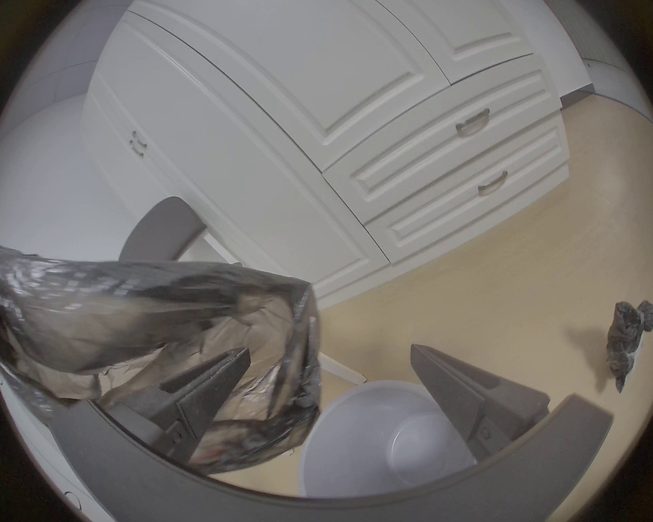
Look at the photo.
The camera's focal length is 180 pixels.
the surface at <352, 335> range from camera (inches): 23.0
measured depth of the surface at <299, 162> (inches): 16.4
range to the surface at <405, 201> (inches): 17.4
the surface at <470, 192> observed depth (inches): 15.3
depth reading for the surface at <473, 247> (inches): 18.3
